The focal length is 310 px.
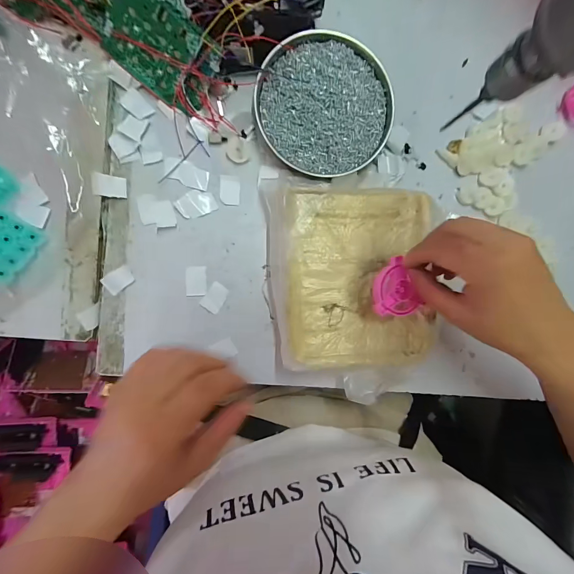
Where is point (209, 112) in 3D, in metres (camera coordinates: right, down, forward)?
(-0.075, -0.172, 0.328)

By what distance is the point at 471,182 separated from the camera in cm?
34.8

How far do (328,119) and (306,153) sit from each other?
0.039 meters

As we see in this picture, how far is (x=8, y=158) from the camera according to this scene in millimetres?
312

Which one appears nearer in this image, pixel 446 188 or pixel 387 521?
pixel 387 521

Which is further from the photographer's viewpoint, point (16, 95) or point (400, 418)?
point (400, 418)

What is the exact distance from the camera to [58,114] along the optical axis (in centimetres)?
31.4

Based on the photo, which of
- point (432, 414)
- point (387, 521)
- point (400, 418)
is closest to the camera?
point (387, 521)

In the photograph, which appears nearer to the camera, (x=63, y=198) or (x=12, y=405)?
(x=63, y=198)

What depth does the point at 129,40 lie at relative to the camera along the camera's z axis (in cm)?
30.5

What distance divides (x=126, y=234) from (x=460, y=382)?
39.8 cm

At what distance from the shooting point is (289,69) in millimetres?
325

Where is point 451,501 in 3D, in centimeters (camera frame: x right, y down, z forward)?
(11.3, 14.7, 19.9)

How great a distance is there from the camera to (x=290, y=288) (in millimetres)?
309

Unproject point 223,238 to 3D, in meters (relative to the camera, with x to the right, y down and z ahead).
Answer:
(-0.065, -0.049, 0.335)

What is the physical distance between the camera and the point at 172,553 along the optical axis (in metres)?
0.196

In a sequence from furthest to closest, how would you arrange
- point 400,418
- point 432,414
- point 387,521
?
point 432,414 → point 400,418 → point 387,521

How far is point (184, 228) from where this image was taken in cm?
33.3

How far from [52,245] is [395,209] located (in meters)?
0.335

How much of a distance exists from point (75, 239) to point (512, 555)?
1.407ft

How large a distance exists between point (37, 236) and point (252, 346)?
0.743 feet

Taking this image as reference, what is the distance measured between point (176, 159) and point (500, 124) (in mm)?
354

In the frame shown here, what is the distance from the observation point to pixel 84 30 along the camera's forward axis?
31.3 cm
